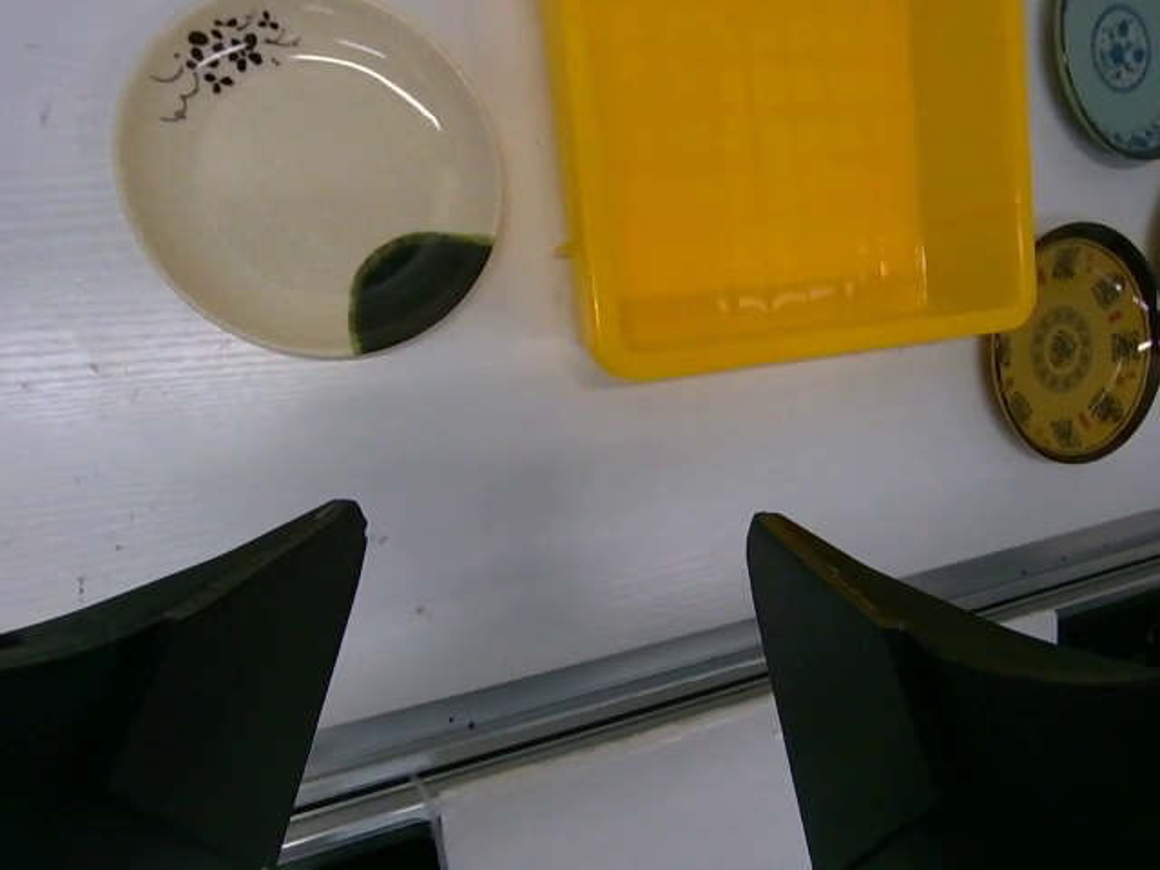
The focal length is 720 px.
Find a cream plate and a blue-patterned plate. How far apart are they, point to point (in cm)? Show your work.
Cream plate: pixel (309, 162), depth ≈ 30.3 cm
Blue-patterned plate: pixel (1106, 40), depth ≈ 44.8 cm
Offset in the image plane ≈ 47.0 cm
Depth offset = 44.8 − 30.3 = 14.5 cm
Total distance = √(offset in the image plane² + depth offset²) = √(47.0² + 14.5²) = 49.2 cm
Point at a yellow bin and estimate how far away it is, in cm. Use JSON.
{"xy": [800, 176], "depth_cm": 38.2}
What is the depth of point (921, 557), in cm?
43.3
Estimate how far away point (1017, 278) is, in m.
0.364
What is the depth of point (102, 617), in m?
0.085
